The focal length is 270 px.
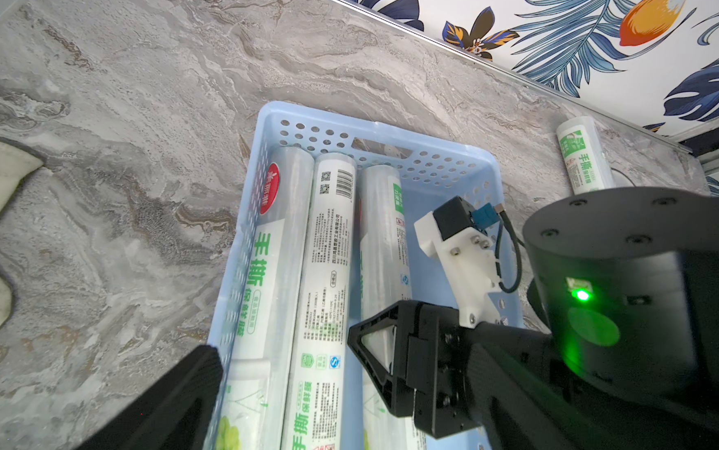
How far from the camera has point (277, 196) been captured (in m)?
0.251

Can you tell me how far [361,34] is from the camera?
1.358 ft

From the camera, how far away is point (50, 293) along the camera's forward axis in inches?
8.69

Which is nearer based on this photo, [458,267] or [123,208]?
[458,267]

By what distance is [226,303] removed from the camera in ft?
0.617

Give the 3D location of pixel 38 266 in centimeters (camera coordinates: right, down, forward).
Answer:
(-27.4, 3.3, 22.3)

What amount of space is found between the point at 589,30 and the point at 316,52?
454mm

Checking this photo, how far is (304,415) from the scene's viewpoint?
0.215 metres

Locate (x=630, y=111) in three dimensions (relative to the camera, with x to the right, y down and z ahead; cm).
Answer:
(55.5, -21.8, 57.9)

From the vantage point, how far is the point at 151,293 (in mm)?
243

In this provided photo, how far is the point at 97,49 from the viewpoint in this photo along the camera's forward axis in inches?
11.30

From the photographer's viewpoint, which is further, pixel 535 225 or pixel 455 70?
pixel 455 70

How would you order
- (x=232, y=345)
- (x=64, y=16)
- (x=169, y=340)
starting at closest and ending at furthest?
1. (x=232, y=345)
2. (x=169, y=340)
3. (x=64, y=16)

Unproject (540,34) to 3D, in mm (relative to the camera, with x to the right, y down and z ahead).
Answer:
(311, -308, 469)

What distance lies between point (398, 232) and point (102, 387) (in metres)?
0.276

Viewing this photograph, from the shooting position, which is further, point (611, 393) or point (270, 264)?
point (270, 264)

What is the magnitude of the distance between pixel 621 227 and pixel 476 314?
109mm

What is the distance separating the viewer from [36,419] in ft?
0.659

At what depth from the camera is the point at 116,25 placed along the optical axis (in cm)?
30.2

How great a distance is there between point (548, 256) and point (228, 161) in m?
0.297

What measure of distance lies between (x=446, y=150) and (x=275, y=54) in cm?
25.9

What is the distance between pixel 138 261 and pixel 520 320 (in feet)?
1.135

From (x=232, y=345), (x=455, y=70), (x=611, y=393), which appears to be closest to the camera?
(x=611, y=393)
